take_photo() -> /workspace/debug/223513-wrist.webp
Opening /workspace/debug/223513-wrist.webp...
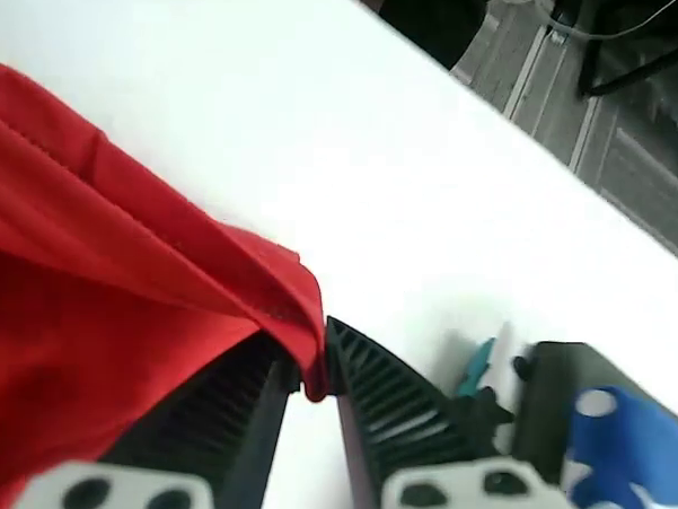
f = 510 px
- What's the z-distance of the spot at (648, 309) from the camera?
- The depth is 0.291 meters.
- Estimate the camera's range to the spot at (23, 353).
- Estimated at 0.157 meters.
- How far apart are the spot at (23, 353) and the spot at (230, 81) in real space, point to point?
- Estimated: 0.134 meters.
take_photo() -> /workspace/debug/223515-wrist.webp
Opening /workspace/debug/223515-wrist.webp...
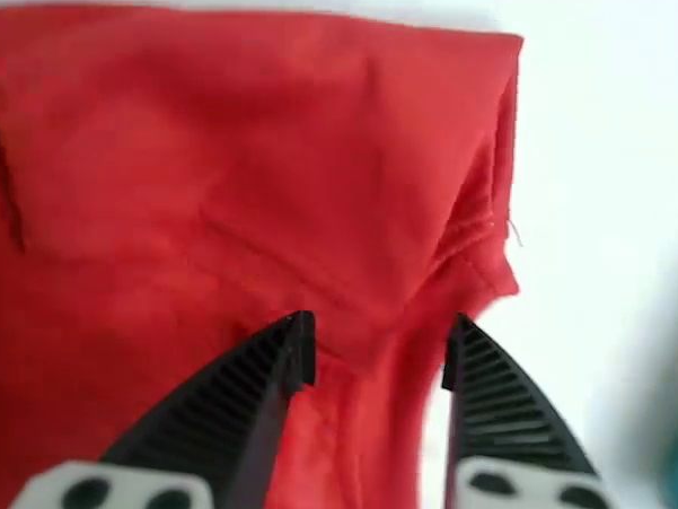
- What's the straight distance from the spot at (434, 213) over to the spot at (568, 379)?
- About 0.079 meters, straight-line.
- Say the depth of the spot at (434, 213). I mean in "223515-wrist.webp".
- Roughly 0.140 meters from the viewpoint.
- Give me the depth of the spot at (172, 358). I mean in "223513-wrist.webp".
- 0.170 meters or so.
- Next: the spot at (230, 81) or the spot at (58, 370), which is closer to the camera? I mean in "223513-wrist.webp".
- The spot at (58, 370) is the nearer one.
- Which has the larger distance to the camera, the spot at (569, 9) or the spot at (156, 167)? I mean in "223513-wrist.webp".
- The spot at (569, 9) is more distant.
